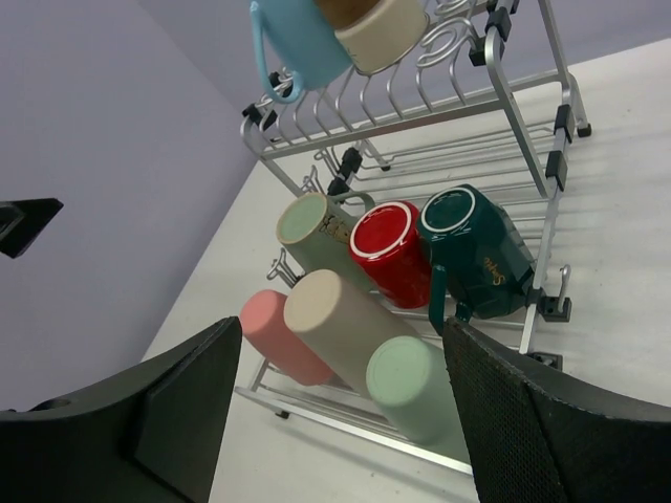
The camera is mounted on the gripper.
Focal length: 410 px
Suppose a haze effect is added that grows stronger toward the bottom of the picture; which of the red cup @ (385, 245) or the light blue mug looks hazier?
the red cup
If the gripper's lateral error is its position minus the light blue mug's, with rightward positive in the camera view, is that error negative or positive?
positive
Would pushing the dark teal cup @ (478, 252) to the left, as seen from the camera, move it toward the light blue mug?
yes
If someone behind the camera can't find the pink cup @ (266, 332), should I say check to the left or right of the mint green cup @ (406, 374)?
left
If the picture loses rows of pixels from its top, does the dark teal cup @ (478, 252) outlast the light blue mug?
yes
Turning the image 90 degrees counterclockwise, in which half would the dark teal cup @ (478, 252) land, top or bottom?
top
